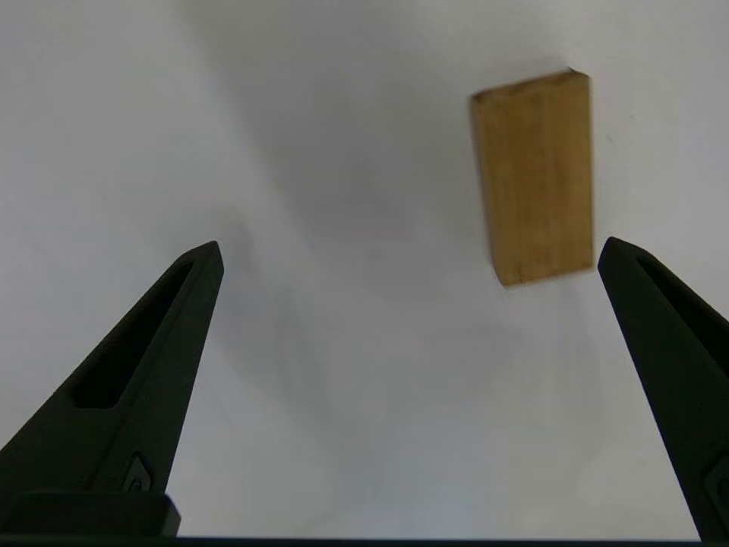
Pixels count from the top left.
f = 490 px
The camera is separated from the spot at pixel x=710, y=37 by 0.180 m.
Comparing how far the spot at pixel x=102, y=148 and the spot at pixel x=102, y=316 are from the camera, the farther is the spot at pixel x=102, y=316.
Of the spot at pixel x=349, y=493 and the spot at pixel x=276, y=232, the camera is farther from the spot at pixel x=349, y=493.
From the lens, the spot at pixel x=241, y=205 is about 0.200 m away.
Measured from the camera, the spot at pixel x=330, y=324 is 0.230 m away.
